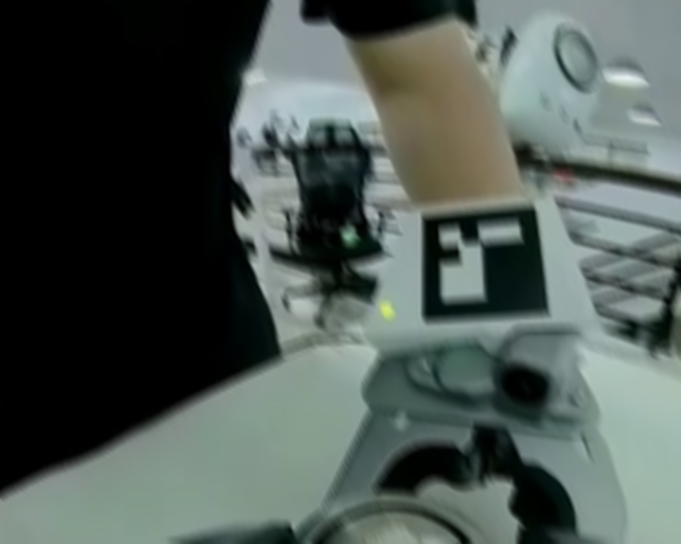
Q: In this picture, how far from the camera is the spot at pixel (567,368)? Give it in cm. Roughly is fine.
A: About 11 cm.
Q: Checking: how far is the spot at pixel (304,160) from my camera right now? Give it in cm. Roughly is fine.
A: About 242 cm.
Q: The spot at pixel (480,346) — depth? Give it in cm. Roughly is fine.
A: About 14 cm.
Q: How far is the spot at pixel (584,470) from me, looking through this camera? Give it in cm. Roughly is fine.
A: About 10 cm.
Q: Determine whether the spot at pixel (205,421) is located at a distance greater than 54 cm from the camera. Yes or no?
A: No.
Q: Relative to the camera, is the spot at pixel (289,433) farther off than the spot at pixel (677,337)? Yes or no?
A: No.
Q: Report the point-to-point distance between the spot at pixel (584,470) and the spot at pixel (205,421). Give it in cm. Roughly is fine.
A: About 29 cm.
